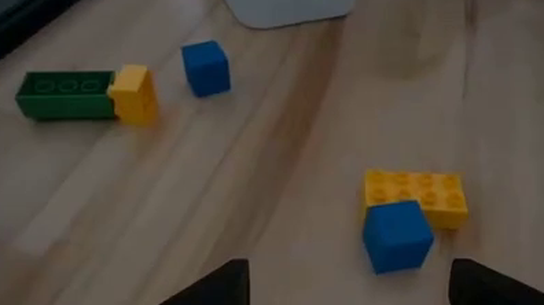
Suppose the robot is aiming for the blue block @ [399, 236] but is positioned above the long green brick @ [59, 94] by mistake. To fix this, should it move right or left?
Right

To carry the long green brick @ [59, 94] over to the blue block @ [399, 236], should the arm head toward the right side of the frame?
Yes

